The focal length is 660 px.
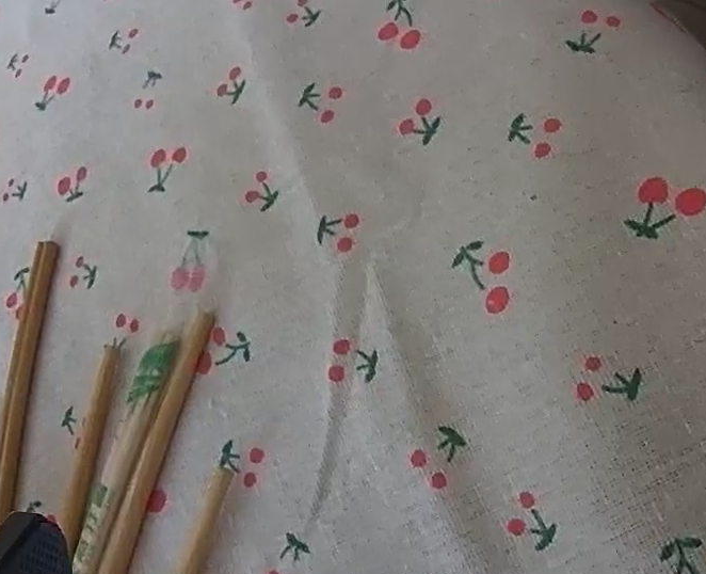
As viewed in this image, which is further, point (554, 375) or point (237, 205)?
point (237, 205)

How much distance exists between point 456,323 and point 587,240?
34 millimetres

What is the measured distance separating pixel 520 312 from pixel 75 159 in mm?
165

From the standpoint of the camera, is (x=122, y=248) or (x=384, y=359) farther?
(x=122, y=248)

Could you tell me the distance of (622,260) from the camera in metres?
0.156

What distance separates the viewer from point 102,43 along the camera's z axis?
26.4cm

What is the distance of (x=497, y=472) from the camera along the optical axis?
158 millimetres

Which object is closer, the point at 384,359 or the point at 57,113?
the point at 384,359

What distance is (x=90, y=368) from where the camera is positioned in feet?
0.734

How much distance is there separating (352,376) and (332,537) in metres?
0.037

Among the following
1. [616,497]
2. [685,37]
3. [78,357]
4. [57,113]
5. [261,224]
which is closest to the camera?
[616,497]

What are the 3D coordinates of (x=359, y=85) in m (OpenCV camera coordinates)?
(0.001, -0.053, 0.204)

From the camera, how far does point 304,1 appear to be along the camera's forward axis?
0.734 ft

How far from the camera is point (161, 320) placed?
0.215 meters

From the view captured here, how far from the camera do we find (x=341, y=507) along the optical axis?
0.571ft

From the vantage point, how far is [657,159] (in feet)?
0.520

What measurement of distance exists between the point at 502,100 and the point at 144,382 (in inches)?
4.64

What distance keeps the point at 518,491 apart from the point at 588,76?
9.4 centimetres

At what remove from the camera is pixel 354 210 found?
193 millimetres

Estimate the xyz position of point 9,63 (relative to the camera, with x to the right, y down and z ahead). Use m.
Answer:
(-0.141, -0.090, 0.292)

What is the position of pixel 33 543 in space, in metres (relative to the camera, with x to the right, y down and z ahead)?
(-0.044, 0.035, 0.099)

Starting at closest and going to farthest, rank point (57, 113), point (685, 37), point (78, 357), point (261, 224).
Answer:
point (685, 37), point (261, 224), point (78, 357), point (57, 113)
